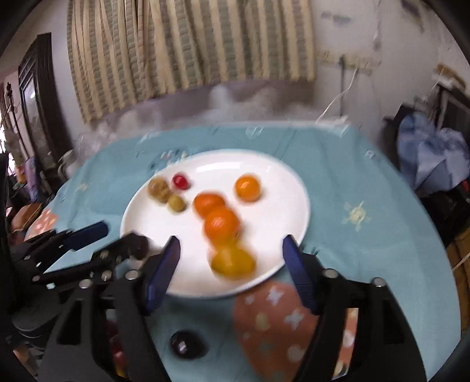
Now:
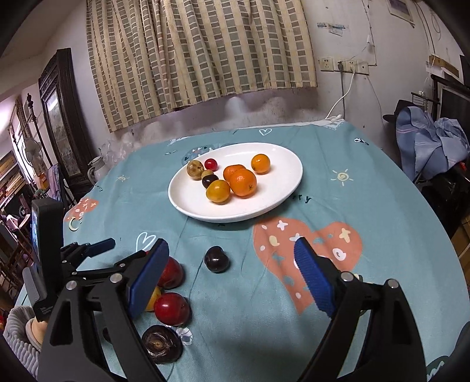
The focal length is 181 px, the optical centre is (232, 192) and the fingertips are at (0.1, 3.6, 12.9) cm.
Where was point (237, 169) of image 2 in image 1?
[214, 204]
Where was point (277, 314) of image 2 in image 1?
out of view
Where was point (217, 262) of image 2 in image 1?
[185, 352]
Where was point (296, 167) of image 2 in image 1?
[299, 200]
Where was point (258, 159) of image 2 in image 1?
[244, 182]
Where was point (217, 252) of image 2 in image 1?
[185, 339]
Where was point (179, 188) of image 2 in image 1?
[138, 217]
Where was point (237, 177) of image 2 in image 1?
[214, 219]
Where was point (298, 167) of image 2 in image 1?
[301, 201]
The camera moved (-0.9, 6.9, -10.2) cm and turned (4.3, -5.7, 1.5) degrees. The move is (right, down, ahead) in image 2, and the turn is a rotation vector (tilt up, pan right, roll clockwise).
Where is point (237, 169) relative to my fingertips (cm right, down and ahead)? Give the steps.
Same point in image 1: (214, 204)
Lens distortion: small
Corrected for the turn = (214, 204) rotated by (-4.3, 5.7, -1.5) degrees = (233, 218)
Parallax in y = 218 - 169 = 49 px
Pixels from centre = 218 - 192 = 26 px
Depth = (focal length * move down - pixels from centre * move ahead) / parallax = (181 * 6.9 - 26 * (-10.2)) / 49 = (1248.9 - (-265.2)) / 49 = 1514.1 / 49 = 30.9 cm
Right of the camera = (x - centre x) * depth / focal length = (237 - 232) * 30.9 / 181 = 0.9 cm
Down from the camera = (y - centre y) * depth / focal length = (169 - 192) * 30.9 / 181 = -3.9 cm
From the fingertips = (right, down, depth) - fingertips = (0.9, -3.9, 30.9) - (0.1, 3.6, 12.9) = (0.8, -7.5, 18.0) cm
Between the fingers? no
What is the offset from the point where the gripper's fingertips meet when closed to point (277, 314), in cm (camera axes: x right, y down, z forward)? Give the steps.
Same point in image 1: out of view, so can't triangulate
Depth by eye ~ 14.6 cm
Right of the camera ~ 4.5 cm
Down from the camera ~ 12.2 cm
From the fingertips = (right, down, depth) - fingertips = (4.5, 12.2, 14.6) - (0.1, 3.6, 12.9) = (4.4, 8.6, 1.7) cm
Between the fingers? no
